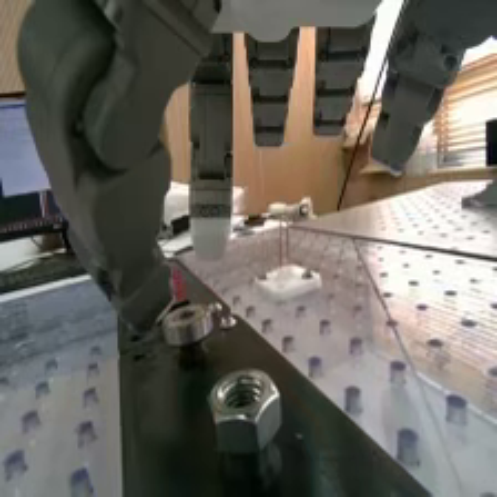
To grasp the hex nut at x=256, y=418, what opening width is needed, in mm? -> 18 mm
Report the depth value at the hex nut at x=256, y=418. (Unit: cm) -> 7.7 cm
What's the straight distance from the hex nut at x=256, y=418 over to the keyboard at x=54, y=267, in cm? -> 91.0 cm
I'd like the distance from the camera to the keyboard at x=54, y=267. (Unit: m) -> 0.814 m
